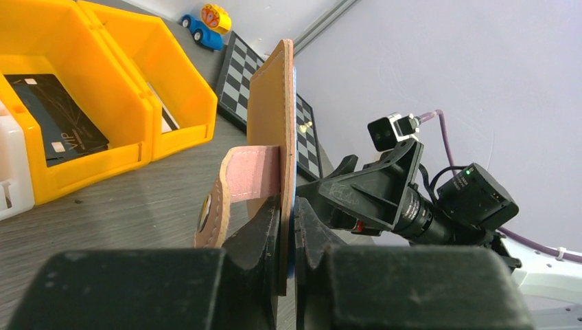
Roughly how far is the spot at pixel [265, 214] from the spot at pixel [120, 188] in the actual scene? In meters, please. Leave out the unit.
0.278

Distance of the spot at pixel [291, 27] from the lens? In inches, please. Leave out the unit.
32.9

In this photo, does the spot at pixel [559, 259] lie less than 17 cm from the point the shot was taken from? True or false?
False.

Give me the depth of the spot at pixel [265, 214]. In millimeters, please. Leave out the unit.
113

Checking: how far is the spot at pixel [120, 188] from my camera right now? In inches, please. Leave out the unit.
12.8

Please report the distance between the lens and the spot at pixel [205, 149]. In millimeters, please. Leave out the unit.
467

